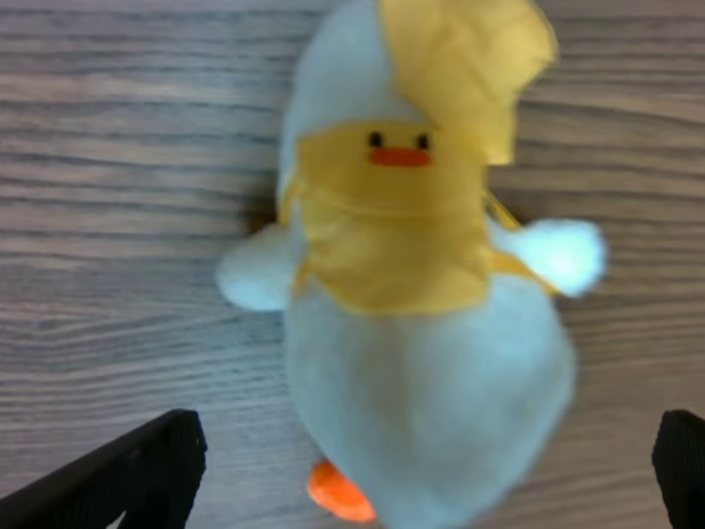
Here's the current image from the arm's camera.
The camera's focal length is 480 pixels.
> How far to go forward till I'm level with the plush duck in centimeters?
1.5 cm
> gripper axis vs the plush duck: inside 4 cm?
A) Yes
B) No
A)
